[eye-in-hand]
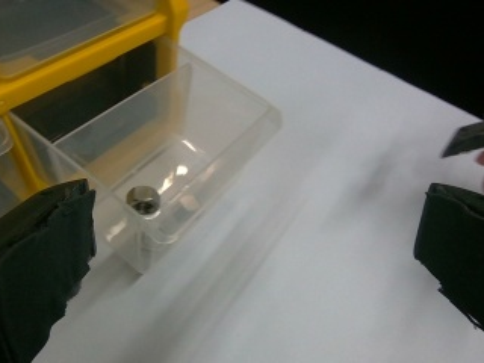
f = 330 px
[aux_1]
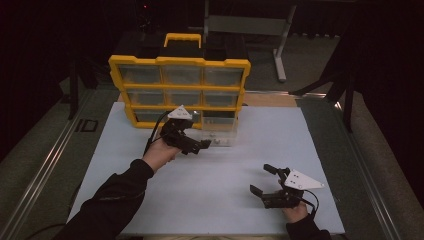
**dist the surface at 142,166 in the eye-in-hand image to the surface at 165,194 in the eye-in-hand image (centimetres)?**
Around 3.4 cm.

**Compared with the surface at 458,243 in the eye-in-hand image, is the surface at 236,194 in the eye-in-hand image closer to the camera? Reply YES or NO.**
NO.

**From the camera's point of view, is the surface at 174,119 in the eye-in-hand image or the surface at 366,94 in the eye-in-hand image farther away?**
The surface at 366,94 in the eye-in-hand image.

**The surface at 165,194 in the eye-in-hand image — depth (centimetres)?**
Around 27.5 cm.

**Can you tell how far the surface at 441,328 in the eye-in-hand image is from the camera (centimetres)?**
Around 25.9 cm.

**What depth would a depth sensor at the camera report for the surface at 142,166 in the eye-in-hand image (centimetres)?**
Around 28.4 cm.

